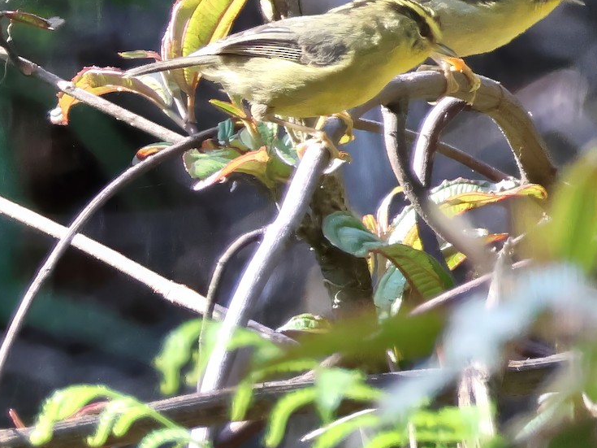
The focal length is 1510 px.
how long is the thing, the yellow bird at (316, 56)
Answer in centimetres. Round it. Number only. 10
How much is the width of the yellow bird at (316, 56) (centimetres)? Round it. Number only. 3
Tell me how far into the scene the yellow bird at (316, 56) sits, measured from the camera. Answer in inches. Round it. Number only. 19
